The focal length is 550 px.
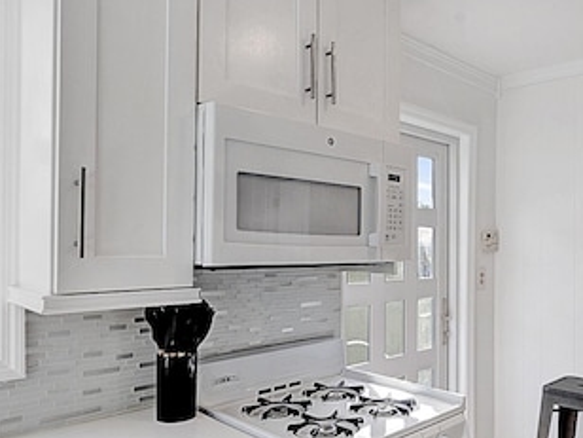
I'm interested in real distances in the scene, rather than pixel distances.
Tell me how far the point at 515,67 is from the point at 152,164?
2.26 meters

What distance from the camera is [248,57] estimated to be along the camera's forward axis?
1604 mm

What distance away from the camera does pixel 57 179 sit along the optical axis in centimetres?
130

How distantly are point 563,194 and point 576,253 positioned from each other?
32 cm

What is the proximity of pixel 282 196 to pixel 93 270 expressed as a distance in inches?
20.9

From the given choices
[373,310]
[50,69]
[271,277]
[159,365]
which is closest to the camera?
[50,69]

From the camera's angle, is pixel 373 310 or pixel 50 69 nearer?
pixel 50 69

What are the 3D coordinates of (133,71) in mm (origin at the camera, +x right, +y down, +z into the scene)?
(-367, -351, 1415)

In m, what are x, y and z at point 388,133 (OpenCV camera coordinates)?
(0.35, -0.30, 1.93)

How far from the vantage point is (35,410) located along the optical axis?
1551mm

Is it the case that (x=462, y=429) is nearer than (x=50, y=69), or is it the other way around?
(x=50, y=69)

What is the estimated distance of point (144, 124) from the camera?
56.1 inches

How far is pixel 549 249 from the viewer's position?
9.24ft

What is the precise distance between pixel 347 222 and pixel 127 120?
0.70m

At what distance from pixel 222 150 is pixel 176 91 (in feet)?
0.61

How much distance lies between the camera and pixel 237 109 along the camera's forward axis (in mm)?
1506

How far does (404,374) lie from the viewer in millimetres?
2739

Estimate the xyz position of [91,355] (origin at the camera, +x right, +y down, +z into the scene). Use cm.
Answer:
(-55, 39, 164)

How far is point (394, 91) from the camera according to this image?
1956 millimetres

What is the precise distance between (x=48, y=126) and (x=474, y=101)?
7.43ft

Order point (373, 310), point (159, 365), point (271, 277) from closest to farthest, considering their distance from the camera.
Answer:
1. point (159, 365)
2. point (271, 277)
3. point (373, 310)

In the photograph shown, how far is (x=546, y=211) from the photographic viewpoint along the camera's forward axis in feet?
9.33

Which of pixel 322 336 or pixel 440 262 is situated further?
pixel 440 262
